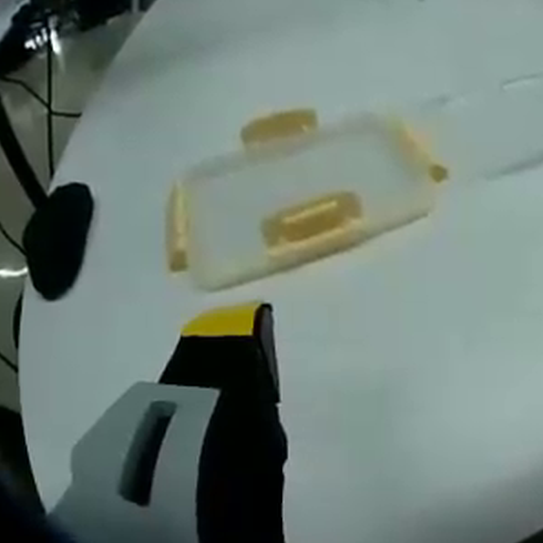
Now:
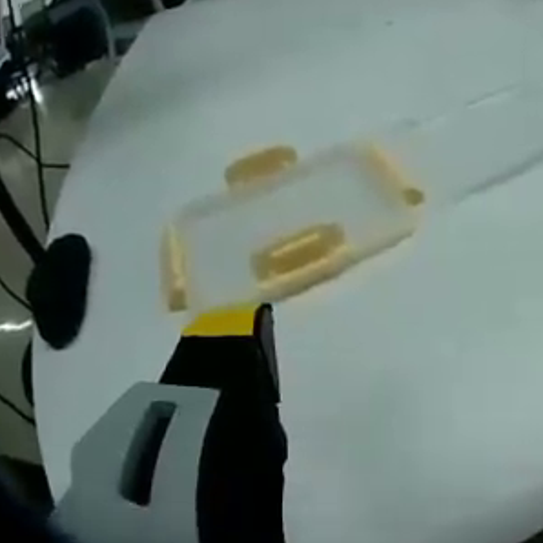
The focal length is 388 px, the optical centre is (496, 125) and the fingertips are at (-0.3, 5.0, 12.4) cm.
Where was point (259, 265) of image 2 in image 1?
[270, 230]
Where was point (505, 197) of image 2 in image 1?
[531, 183]
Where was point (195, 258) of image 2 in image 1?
[201, 218]
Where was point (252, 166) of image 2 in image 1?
[270, 127]
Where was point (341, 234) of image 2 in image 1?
[359, 205]
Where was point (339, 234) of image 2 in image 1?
[357, 204]
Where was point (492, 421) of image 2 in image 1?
[496, 415]
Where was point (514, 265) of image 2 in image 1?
[535, 253]
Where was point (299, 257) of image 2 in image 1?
[313, 225]
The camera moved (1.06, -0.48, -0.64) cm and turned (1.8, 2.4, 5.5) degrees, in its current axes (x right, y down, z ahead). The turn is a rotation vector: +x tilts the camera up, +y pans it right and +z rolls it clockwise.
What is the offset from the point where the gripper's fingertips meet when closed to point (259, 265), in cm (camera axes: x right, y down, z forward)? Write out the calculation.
Same point in image 1: (270, 230)
Lens distortion: too large to triangulate
Estimated depth ≈ 18.0 cm
Right of the camera ≈ -13.4 cm
Down from the camera ≈ 7.9 cm
Offset = (right, down, depth) − fingertips = (-13.4, 7.9, 18.0) − (-0.3, 5.0, 12.4) = (-13.1, 2.9, 5.6) cm
Between the fingers? no
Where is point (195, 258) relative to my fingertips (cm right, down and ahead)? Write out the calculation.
Same point in image 1: (201, 218)
Lens distortion: too large to triangulate
Estimated depth ≈ 19.8 cm
Right of the camera ≈ -21.1 cm
Down from the camera ≈ 9.2 cm
Offset = (right, down, depth) − fingertips = (-21.1, 9.2, 19.8) − (-0.3, 5.0, 12.4) = (-20.8, 4.2, 7.4) cm
Between the fingers? no
